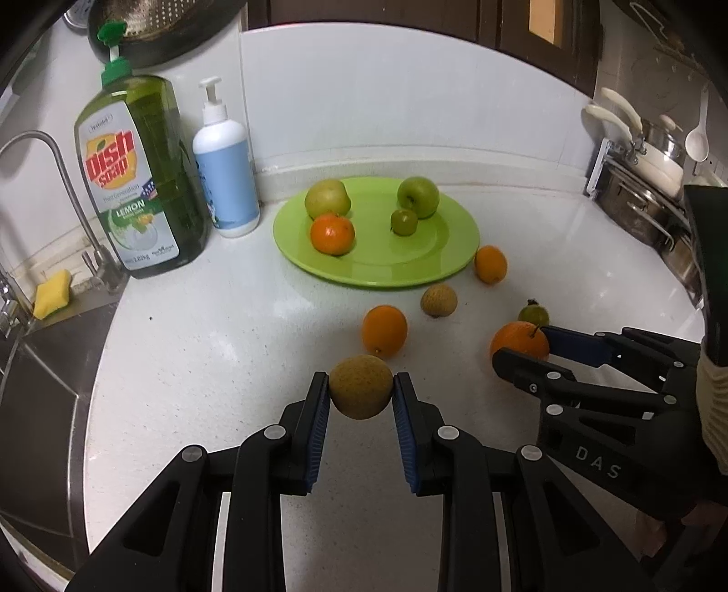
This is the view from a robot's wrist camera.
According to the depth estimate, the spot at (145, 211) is 199mm from the camera.
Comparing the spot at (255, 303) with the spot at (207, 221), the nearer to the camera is the spot at (255, 303).
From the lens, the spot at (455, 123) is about 342mm away.
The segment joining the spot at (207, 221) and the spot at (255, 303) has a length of 162mm.
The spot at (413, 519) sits 121mm from the camera.
